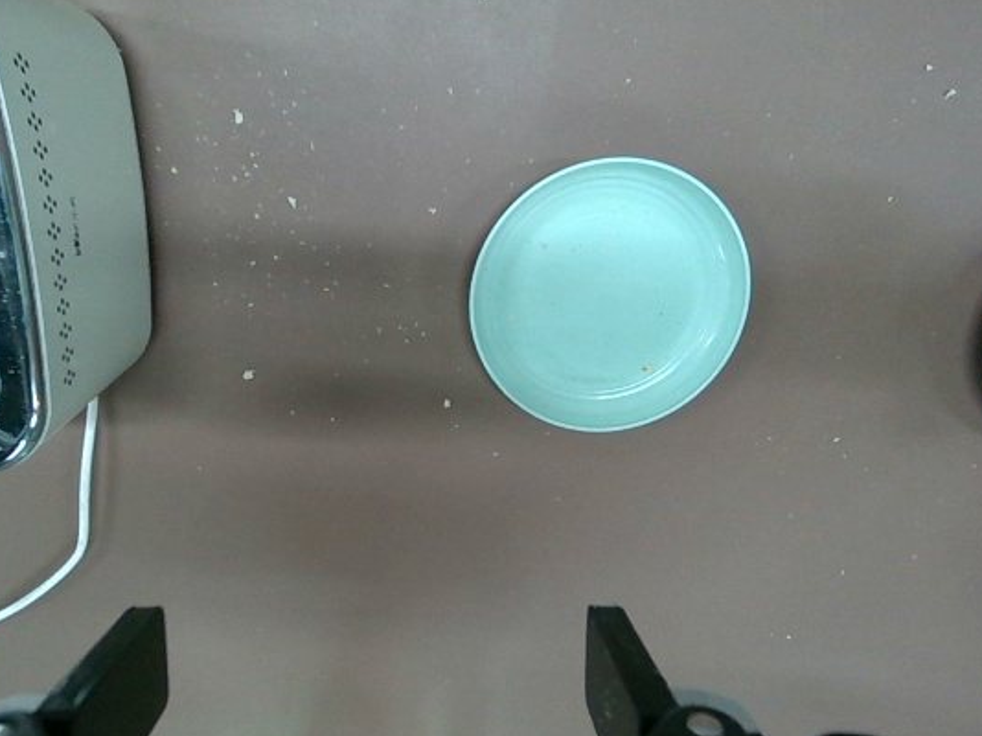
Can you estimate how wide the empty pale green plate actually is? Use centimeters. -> about 20.1 cm
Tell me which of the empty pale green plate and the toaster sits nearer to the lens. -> the toaster
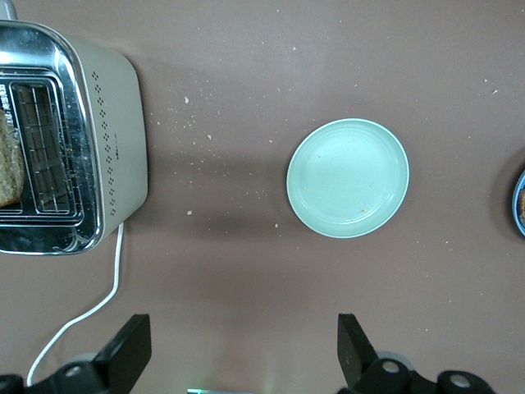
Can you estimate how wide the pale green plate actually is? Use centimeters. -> about 20.1 cm
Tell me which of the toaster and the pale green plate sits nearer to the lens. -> the toaster
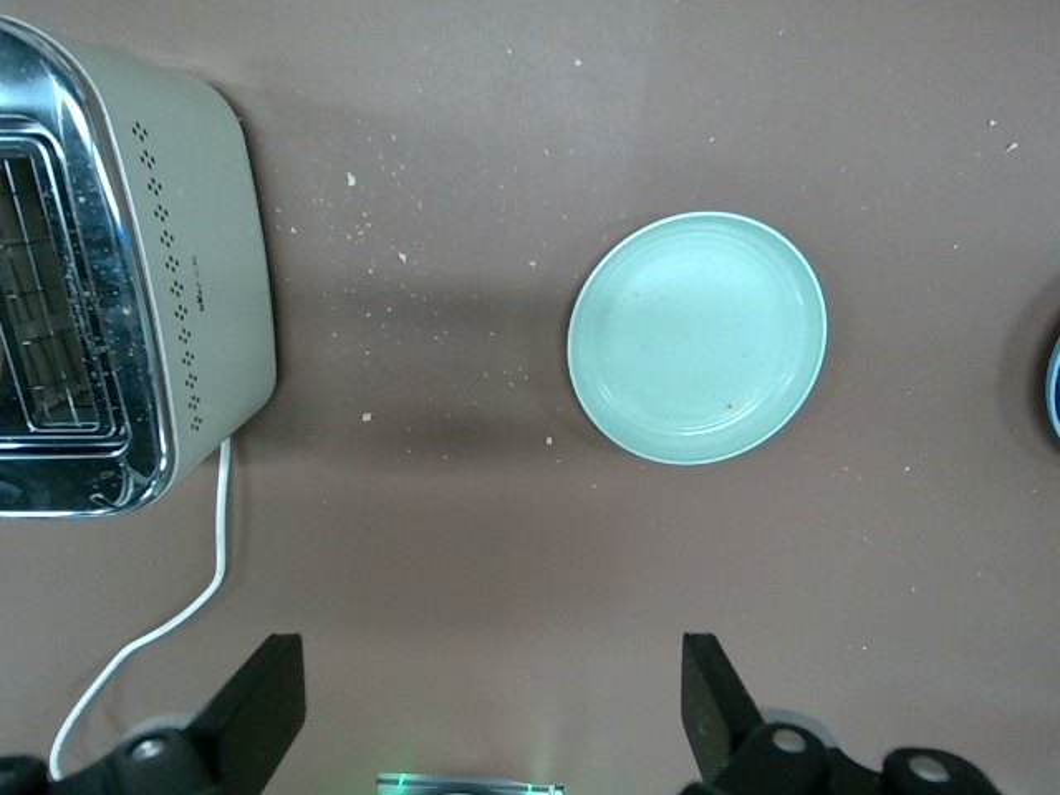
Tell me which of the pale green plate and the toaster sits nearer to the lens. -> the toaster
